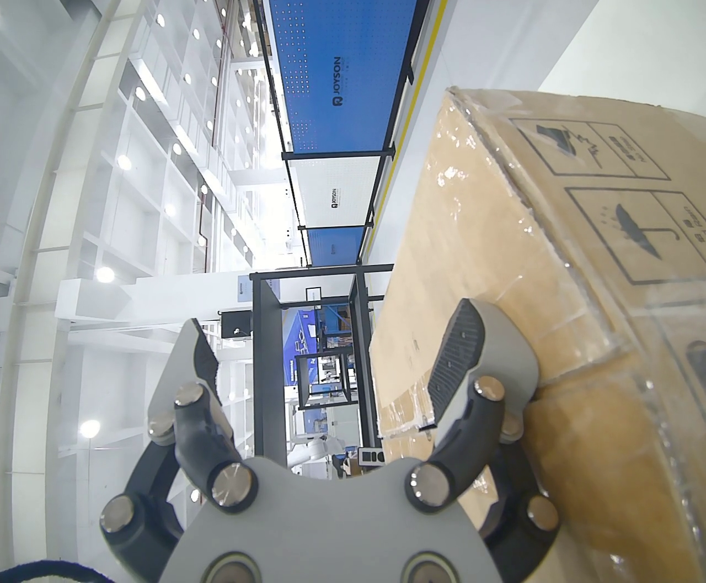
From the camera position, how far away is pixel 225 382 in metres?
5.10

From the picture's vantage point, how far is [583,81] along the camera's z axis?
0.618 ft

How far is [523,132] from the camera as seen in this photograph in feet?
0.26

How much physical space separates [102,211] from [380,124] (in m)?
3.50

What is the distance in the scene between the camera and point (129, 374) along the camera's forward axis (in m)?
3.48

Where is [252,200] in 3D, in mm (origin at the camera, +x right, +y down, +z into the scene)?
(-2072, -2071, 5887)

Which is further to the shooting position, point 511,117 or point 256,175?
point 256,175

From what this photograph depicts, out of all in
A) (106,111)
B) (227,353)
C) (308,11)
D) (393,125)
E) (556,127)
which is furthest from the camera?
(227,353)

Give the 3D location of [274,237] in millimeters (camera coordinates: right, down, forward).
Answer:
(-1544, -1185, 5761)

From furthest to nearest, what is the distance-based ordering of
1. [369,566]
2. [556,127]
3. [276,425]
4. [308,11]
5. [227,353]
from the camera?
[227,353] > [308,11] > [276,425] > [556,127] > [369,566]

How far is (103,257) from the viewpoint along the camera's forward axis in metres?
3.22

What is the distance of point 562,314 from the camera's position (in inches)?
2.46

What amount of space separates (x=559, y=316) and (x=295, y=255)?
5728mm

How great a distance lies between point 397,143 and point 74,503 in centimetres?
480.8

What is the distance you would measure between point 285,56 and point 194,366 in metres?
2.22

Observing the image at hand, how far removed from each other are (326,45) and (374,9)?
355 mm

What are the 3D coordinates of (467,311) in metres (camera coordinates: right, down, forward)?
(0.041, 0.006, 0.087)

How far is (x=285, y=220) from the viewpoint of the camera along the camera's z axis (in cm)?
579.8

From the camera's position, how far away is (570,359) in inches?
2.45

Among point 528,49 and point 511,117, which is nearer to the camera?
point 511,117

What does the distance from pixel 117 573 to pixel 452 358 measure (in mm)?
5078

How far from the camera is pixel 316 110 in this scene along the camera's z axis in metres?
1.95

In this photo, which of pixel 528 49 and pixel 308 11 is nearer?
pixel 528 49
